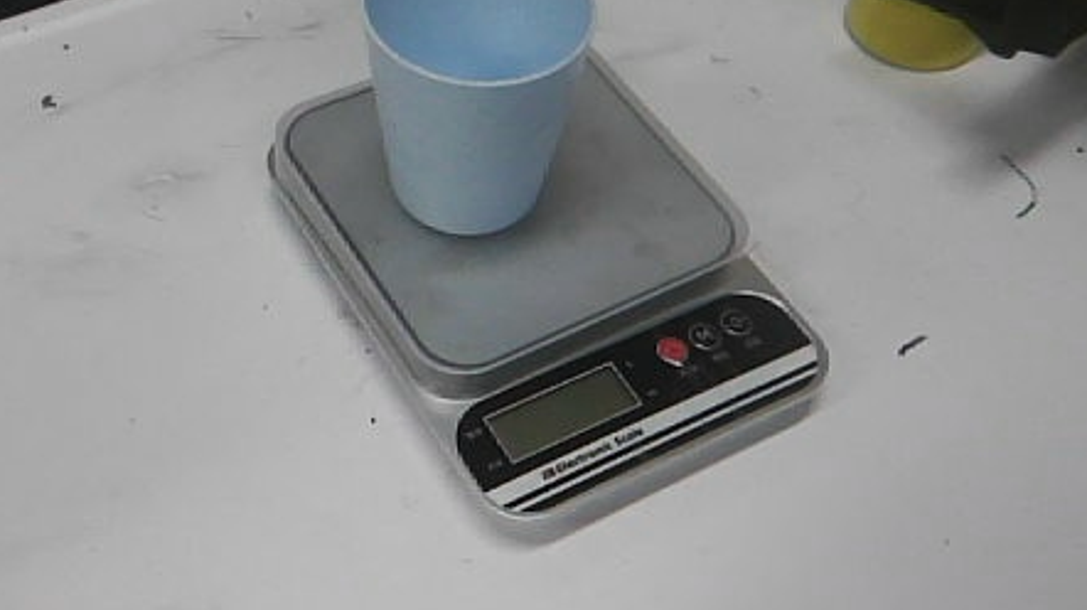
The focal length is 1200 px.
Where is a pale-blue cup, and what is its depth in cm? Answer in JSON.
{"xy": [475, 15], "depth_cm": 42.9}
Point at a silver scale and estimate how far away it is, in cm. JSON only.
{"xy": [591, 350], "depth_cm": 43.9}
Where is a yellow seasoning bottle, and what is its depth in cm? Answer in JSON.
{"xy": [908, 35], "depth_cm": 55.4}
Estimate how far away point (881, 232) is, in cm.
50.9
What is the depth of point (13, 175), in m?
0.503
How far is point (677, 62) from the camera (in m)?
0.562
